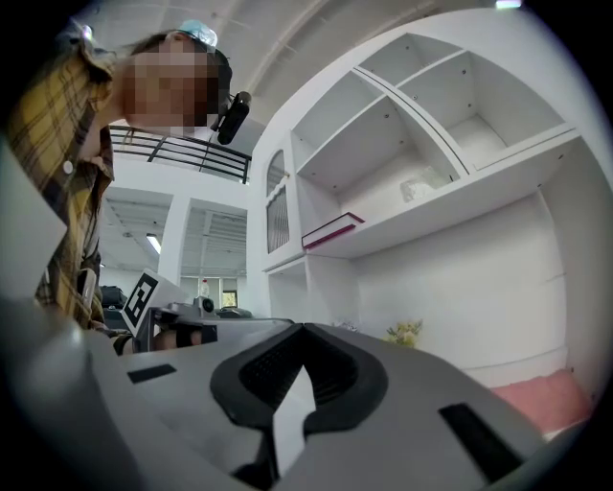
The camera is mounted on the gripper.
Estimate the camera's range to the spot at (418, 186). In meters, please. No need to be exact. 0.25 m.
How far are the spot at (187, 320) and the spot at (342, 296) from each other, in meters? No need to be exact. 0.44 m.
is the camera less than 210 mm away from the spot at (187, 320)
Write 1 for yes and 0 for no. 1
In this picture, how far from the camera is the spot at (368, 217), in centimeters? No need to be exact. 53 cm.
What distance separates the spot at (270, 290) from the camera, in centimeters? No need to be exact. 60 cm.
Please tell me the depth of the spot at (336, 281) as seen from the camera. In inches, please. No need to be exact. 18 in.
